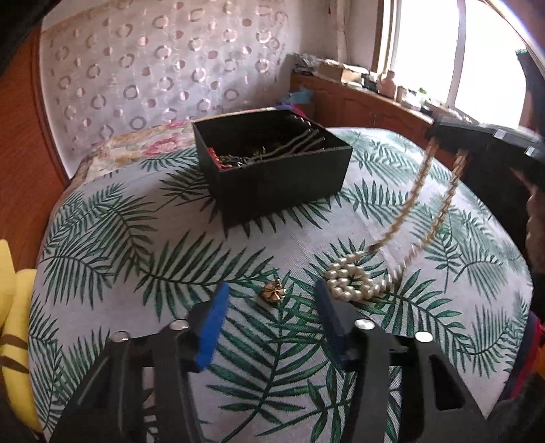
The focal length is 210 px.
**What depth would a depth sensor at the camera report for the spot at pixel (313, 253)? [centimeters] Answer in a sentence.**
From the lens, the spot at pixel (313, 253) is about 16.5 cm away.

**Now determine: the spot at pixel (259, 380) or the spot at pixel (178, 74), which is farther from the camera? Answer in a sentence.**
Of the pair the spot at pixel (259, 380) and the spot at pixel (178, 74), the one farther out is the spot at pixel (178, 74).

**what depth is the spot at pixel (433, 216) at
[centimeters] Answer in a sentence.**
The spot at pixel (433, 216) lies at roughly 20.7 cm from the camera.

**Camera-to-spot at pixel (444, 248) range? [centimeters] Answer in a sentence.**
The spot at pixel (444, 248) is at a depth of 17.2 cm.

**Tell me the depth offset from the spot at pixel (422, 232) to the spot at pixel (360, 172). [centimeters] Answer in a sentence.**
The spot at pixel (360, 172) is more remote from the camera than the spot at pixel (422, 232) by 6.6 cm.

